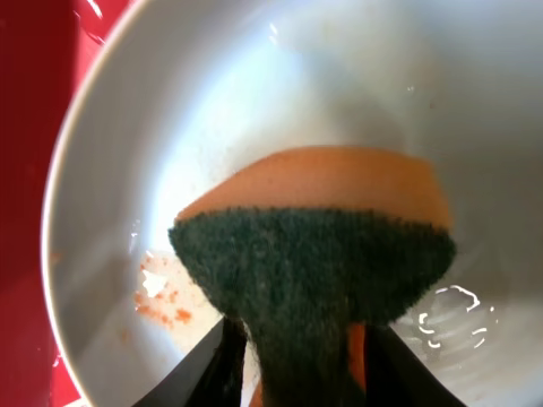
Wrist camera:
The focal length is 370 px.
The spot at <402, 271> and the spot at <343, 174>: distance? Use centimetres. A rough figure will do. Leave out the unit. 3
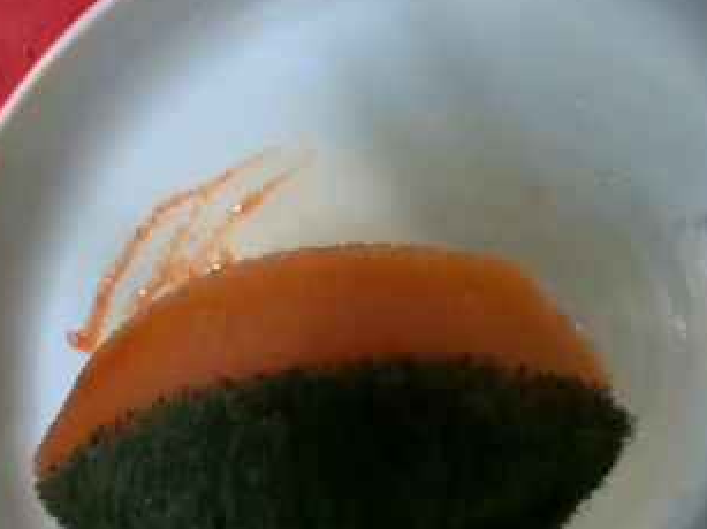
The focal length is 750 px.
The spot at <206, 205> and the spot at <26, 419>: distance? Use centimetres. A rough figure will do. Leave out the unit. 5
